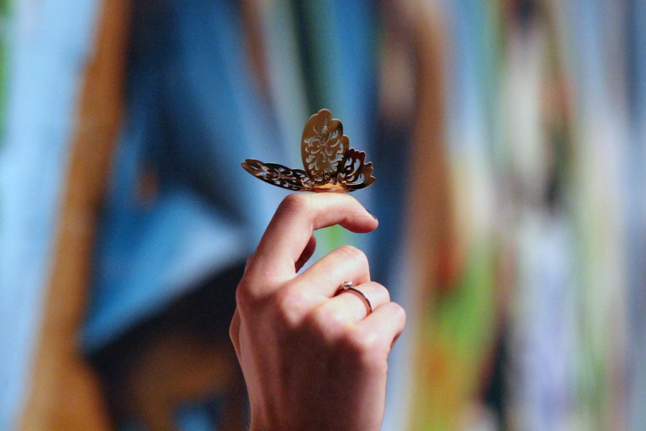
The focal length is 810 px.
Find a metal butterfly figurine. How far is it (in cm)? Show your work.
Location: (319, 161)
Edges: (247, 170), (364, 156)
Apparent size = √((364 − 247)² + (170 − 156)²) = 118 px
Actual size ≈ 5.8 cm
Distance = focal length × actual size ÷ apparent size = 810 × 5.8 ÷ 118 = 39.8 cm
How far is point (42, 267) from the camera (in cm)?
48.8
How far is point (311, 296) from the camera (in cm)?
34.6
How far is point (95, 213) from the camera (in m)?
0.507
